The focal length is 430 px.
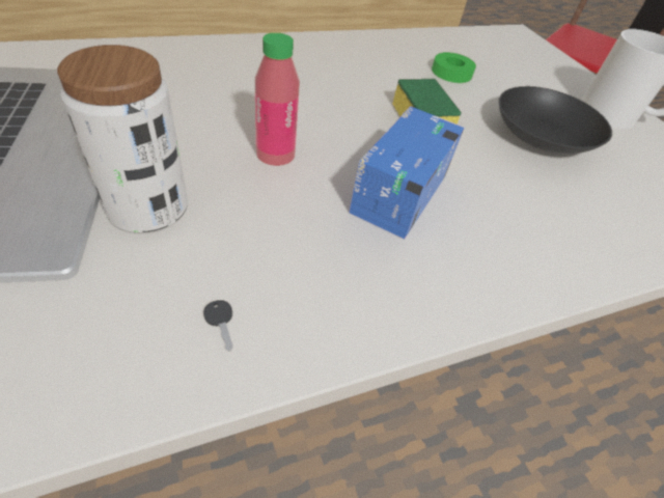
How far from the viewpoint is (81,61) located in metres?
0.323

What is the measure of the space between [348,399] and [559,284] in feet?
2.942

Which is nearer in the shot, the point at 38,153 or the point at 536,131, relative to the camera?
the point at 38,153

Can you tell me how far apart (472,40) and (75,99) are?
737mm

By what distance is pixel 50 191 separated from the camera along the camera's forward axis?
419 millimetres

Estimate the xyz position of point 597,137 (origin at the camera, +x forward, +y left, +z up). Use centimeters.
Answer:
(59.3, -36.4, 15.3)

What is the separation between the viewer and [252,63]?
66.0 cm

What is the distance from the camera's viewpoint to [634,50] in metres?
0.589

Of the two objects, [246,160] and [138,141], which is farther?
[246,160]

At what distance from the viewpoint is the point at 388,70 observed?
69.9cm

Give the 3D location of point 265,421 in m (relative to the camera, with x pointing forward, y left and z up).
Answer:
(0.333, 0.052, -0.133)

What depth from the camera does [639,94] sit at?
2.023 feet

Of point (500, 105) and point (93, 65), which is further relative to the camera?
point (500, 105)

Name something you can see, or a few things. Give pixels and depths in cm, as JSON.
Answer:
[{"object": "key", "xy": [220, 319], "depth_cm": 35.7}, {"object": "jar", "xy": [126, 134], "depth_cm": 32.9}, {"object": "bottle", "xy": [276, 101], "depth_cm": 44.2}, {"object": "box", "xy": [404, 171], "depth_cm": 40.8}]

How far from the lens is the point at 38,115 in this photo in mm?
495

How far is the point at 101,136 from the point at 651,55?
0.676 metres

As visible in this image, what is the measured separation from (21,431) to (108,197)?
0.189 meters

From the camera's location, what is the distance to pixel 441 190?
509 millimetres
